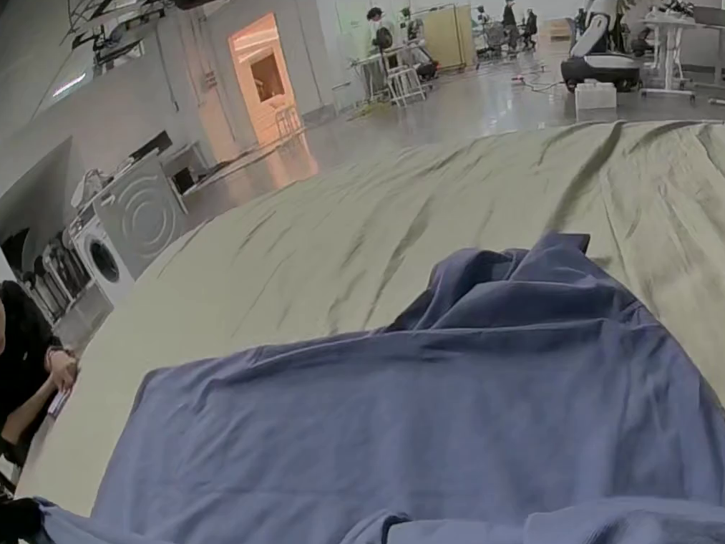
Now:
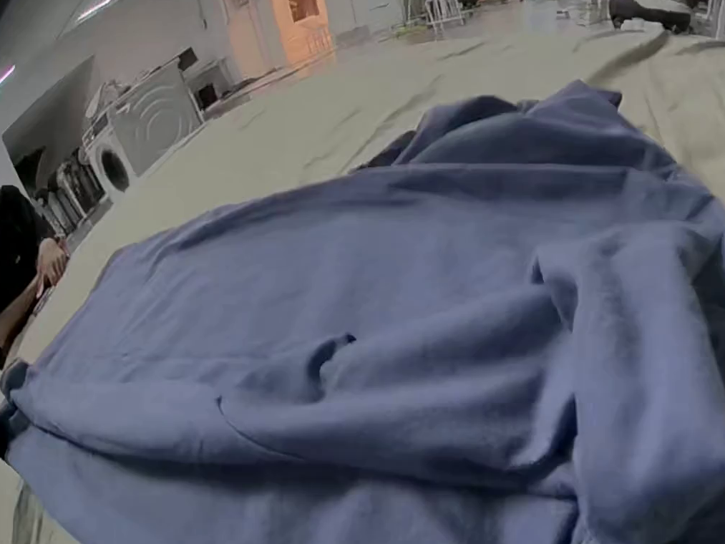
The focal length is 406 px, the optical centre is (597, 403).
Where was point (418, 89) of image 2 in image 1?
[411, 219]
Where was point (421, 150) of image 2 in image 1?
[441, 314]
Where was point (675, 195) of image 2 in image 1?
[639, 337]
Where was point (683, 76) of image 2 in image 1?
[638, 184]
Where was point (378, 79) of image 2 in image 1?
[368, 199]
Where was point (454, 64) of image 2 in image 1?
[436, 184]
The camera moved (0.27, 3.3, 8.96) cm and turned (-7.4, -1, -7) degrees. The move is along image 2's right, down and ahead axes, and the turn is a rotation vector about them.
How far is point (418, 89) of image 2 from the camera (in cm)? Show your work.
Same point in image 1: (411, 219)
Lens distortion: too large to triangulate
Estimated depth ≈ 35.8 cm
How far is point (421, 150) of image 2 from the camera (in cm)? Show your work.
Same point in image 1: (441, 314)
Lens distortion: too large to triangulate
Estimated depth ≈ 20.4 cm
